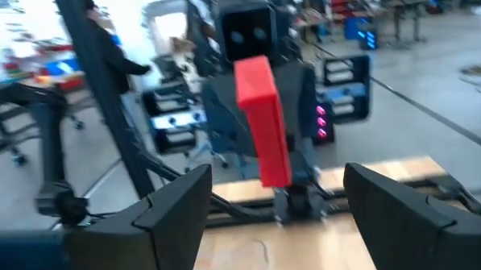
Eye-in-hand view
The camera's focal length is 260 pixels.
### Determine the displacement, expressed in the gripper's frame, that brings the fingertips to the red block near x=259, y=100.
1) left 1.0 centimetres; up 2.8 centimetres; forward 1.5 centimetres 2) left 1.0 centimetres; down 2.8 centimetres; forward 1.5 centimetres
1) left 1.0 centimetres; up 2.8 centimetres; forward 1.5 centimetres

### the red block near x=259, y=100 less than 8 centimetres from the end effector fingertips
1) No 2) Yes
2) Yes

